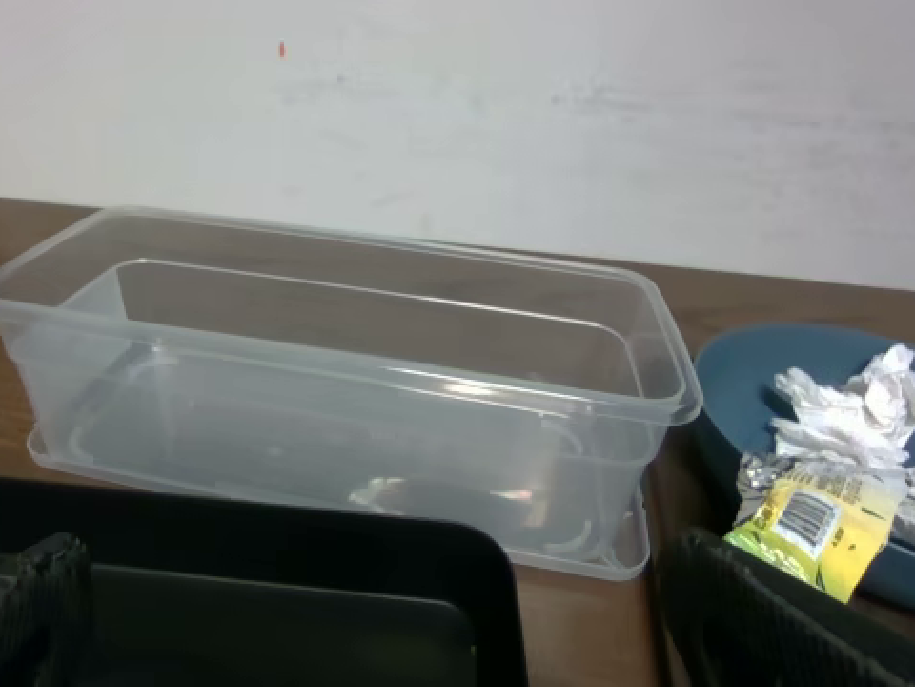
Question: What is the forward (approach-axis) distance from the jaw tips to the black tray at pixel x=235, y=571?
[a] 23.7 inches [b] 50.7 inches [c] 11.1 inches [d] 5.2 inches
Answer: [d] 5.2 inches

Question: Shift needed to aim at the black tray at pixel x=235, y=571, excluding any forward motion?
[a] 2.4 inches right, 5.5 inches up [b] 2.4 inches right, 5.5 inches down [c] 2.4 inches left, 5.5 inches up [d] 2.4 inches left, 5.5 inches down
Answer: [d] 2.4 inches left, 5.5 inches down

